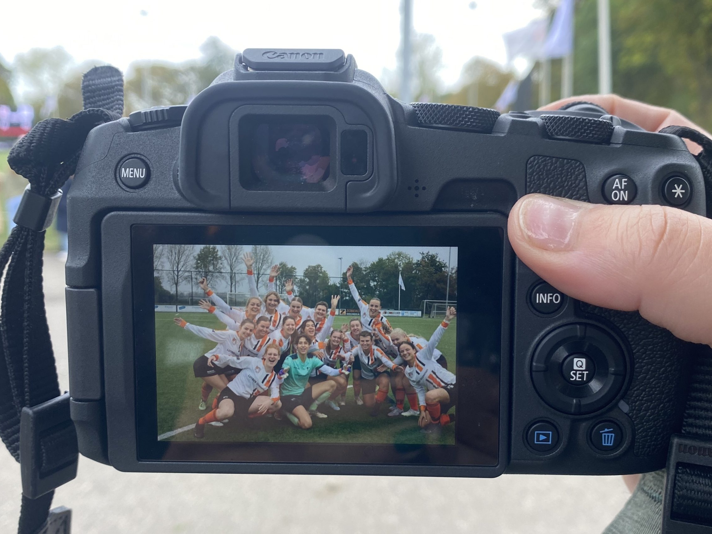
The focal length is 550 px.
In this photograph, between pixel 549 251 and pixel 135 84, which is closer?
pixel 549 251

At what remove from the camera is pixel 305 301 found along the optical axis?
668mm

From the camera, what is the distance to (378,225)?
2.18 feet

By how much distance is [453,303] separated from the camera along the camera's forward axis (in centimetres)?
68

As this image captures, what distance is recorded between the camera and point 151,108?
0.67 meters

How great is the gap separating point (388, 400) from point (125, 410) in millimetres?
332

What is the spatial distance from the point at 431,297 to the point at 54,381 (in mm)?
515

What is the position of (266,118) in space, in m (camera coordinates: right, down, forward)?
(-0.10, -0.17, 0.65)

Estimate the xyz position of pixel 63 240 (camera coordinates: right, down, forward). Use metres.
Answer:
(-0.79, -0.07, 1.50)

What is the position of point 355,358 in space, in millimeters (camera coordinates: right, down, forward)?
(-1, 114, 683)

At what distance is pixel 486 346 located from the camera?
688mm

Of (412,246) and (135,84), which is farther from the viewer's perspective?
(135,84)

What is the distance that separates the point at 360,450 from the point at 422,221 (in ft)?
0.99

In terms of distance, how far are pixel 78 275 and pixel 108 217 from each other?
0.25ft

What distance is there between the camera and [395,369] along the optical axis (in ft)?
2.23

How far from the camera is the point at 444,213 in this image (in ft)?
2.21

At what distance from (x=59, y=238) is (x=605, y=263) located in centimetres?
134

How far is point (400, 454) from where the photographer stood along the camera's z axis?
0.71 metres

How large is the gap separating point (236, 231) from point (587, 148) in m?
0.44

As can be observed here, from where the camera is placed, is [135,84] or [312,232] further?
[135,84]

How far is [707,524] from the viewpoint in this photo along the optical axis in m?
0.67
